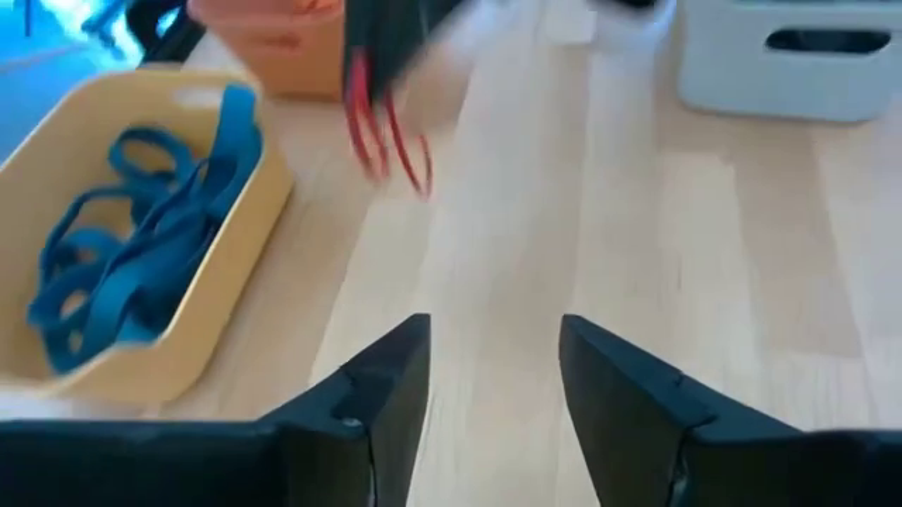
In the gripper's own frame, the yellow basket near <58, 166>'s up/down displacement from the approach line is 0.011 meters up.
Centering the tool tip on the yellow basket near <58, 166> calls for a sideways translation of 0.267 meters left.
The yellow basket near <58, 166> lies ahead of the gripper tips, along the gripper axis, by 0.196 meters.
